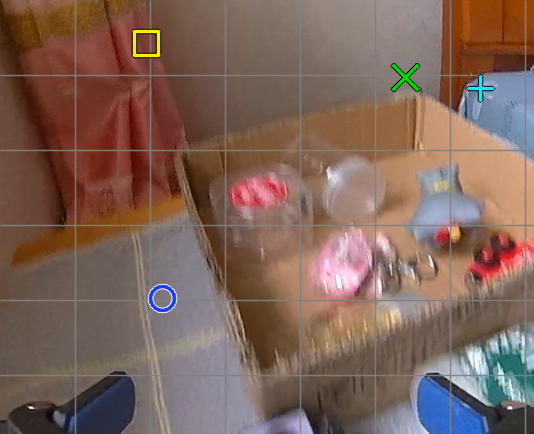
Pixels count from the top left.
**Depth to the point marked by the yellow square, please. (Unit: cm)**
The camera is 74.6cm from the point marked by the yellow square.

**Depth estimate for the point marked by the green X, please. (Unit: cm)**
Somewhere near 116.5cm.

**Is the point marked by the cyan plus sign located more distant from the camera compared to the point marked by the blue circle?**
yep

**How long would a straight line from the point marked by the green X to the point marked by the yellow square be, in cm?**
It's about 72.0cm.

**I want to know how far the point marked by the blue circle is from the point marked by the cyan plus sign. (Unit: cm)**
89.1cm

